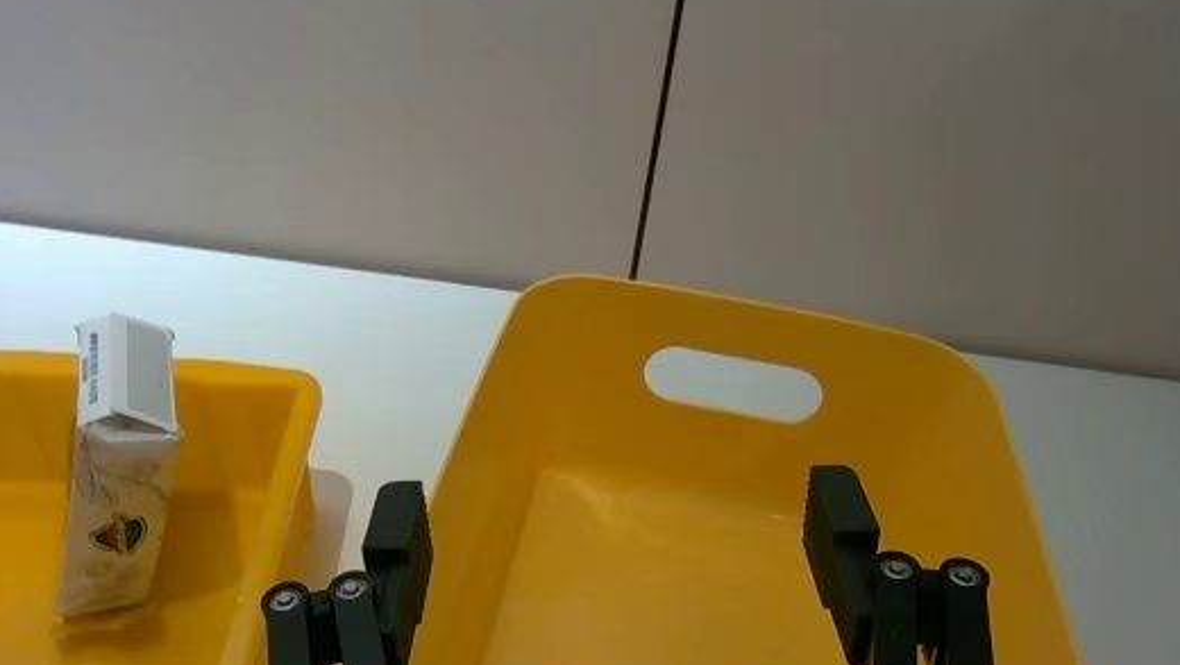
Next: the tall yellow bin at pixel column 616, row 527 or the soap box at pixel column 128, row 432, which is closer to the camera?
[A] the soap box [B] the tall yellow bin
A
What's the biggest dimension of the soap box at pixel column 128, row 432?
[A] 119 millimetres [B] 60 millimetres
A
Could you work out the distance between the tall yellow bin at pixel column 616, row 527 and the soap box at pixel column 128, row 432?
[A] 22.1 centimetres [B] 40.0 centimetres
A
